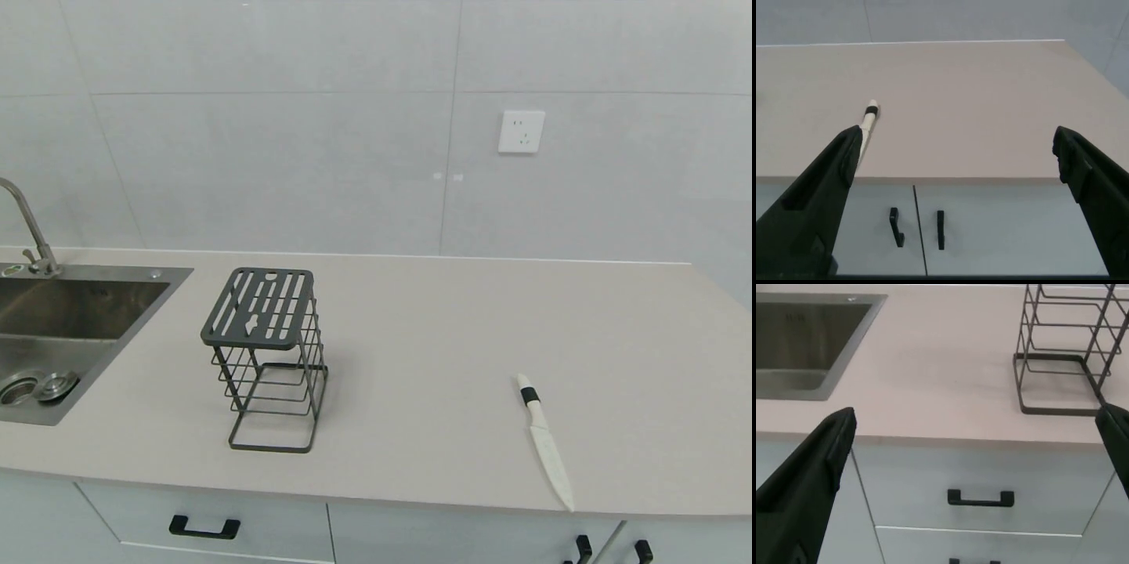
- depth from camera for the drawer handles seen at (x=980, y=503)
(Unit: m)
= 0.455
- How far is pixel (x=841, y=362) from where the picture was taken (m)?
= 0.525
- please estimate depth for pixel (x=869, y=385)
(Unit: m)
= 0.469
